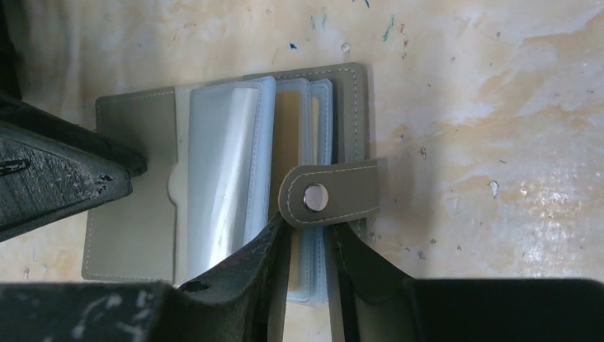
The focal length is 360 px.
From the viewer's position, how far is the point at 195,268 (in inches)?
6.40

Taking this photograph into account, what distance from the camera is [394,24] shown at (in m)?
0.148

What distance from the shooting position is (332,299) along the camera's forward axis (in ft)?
0.433

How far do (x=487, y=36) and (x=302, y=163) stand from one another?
88mm

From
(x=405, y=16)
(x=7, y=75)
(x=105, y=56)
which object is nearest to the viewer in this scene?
(x=405, y=16)

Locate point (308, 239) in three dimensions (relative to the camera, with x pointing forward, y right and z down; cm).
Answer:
(14.5, 0.3, 2.8)

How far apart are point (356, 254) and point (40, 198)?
0.402ft

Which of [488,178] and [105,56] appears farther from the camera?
[105,56]

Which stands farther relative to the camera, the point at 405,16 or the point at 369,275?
the point at 405,16

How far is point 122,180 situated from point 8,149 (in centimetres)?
3.8

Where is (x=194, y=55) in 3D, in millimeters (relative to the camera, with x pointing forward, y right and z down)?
(188, -56, -60)

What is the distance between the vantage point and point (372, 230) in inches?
6.06

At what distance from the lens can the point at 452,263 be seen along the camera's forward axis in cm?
14.2

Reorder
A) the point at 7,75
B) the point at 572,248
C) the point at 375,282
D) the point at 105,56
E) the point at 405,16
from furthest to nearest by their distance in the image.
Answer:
the point at 7,75 → the point at 105,56 → the point at 405,16 → the point at 572,248 → the point at 375,282

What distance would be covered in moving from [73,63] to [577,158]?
0.268m

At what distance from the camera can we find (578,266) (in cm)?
12.5

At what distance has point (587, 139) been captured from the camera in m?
0.123

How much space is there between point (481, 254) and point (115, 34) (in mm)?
223

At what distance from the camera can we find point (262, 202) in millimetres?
143

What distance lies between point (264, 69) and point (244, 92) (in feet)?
0.111

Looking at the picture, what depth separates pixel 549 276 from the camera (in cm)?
12.9

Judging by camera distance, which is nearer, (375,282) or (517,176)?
(375,282)

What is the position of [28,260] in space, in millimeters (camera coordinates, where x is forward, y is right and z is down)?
(245, -184, 60)
